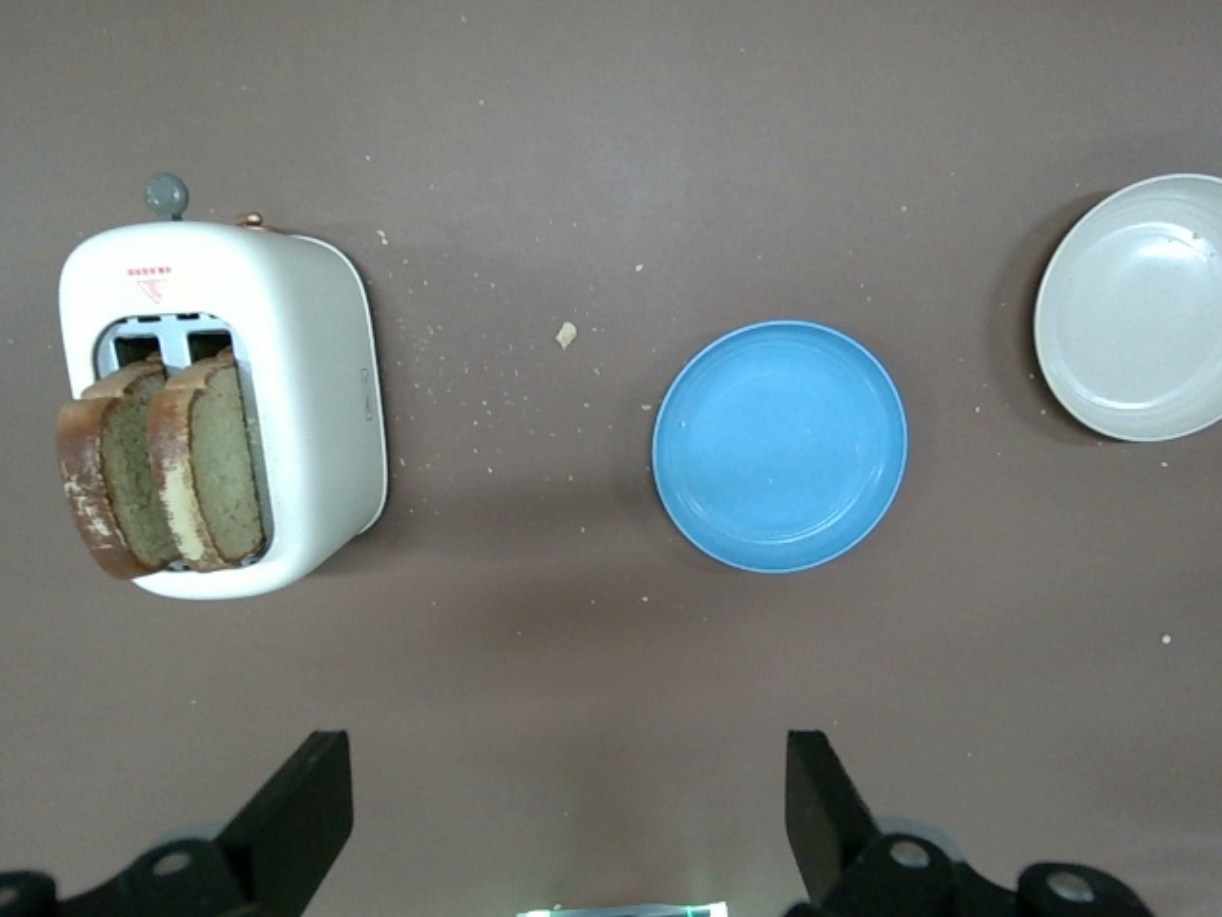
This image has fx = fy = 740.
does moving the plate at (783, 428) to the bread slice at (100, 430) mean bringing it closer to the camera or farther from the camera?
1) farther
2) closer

2

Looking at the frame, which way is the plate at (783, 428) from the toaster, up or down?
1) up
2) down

2

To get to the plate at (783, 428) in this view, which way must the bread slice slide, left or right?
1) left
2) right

2

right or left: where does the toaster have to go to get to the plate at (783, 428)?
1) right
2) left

1

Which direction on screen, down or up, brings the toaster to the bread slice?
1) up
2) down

2

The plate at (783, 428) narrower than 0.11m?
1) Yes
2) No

2

